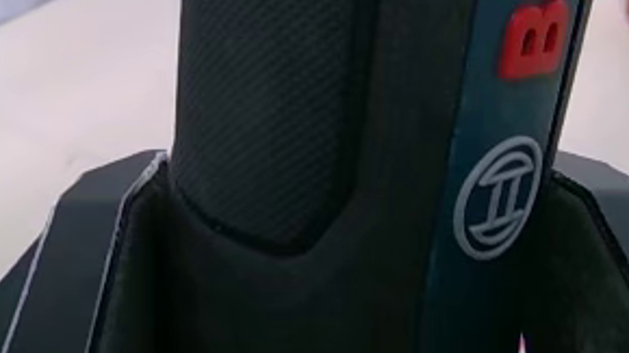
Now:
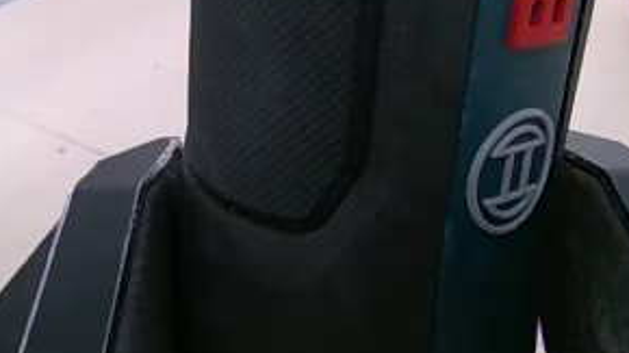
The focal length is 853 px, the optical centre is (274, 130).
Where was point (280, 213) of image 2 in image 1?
moved
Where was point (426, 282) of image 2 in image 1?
moved
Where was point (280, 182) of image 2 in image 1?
moved
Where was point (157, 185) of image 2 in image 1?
on the gripper
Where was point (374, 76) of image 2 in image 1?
moved
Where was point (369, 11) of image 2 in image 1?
moved
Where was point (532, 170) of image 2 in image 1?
on the gripper
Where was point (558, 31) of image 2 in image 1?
on the gripper
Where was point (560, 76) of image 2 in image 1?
on the gripper
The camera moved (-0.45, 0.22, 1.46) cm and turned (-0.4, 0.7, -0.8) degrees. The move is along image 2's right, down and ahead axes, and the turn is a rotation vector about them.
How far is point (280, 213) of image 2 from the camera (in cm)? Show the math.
Same point in image 1: it moved, so can't triangulate
Depth by eye ≈ 7.2 cm
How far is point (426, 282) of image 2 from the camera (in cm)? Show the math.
Same point in image 1: it moved, so can't triangulate
Depth by eye ≈ 7.0 cm
